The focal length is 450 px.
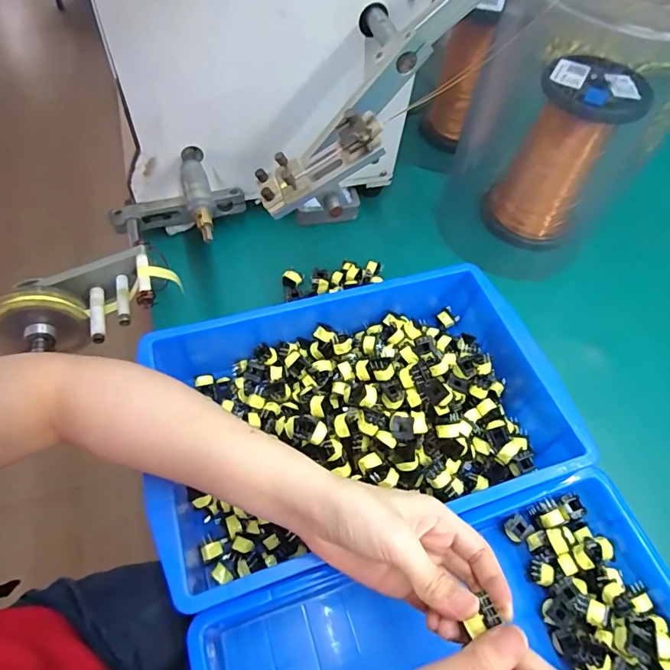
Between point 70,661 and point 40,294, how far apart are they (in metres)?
0.347

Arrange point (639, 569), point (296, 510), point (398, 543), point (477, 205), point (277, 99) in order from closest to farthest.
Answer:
point (398, 543) → point (296, 510) → point (639, 569) → point (277, 99) → point (477, 205)

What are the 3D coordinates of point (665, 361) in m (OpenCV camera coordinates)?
(0.486, 0.039, 0.666)

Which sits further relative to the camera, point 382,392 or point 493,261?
point 493,261

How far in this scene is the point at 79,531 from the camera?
1.141 meters

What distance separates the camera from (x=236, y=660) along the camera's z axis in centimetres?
35.5

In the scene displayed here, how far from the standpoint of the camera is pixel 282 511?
30.1 cm

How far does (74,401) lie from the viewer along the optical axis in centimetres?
31.0

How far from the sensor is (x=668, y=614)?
360 millimetres

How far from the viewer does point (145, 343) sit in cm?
40.8

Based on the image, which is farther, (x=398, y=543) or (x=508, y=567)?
(x=508, y=567)

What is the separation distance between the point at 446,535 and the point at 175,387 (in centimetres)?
21.0

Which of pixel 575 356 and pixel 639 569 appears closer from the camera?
pixel 639 569

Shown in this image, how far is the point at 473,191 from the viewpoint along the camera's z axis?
62.4cm

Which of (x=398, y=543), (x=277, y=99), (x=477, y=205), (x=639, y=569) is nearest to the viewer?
(x=398, y=543)

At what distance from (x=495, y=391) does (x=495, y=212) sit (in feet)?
0.972

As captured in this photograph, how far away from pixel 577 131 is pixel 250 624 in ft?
2.004

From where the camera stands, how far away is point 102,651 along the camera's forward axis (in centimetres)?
44.7

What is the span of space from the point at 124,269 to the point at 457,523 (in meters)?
0.418

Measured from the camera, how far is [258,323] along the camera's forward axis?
0.443 meters

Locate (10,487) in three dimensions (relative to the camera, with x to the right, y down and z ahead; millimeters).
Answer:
(-799, 376, 1117)

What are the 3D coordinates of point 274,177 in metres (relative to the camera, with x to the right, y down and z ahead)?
(-0.058, -0.152, 0.439)

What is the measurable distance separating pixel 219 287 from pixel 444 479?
0.414 m
